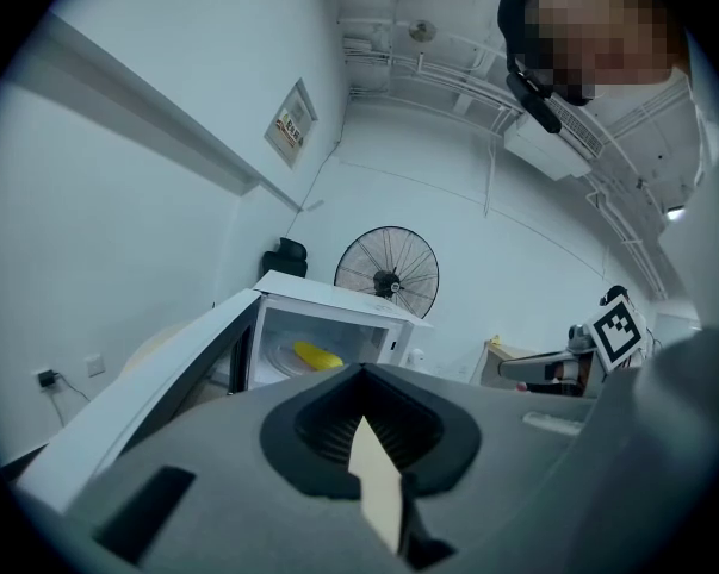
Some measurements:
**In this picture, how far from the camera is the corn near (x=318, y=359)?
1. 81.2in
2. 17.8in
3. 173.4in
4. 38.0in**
2

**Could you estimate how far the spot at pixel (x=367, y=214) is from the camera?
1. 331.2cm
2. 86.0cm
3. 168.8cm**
3

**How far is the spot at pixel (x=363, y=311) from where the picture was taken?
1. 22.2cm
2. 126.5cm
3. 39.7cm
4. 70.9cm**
3

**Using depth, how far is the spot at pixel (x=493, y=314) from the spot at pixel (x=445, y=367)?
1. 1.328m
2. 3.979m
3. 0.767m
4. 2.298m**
3

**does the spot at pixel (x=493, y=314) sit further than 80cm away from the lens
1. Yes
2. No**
1

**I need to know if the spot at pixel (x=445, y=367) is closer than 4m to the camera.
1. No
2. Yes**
2

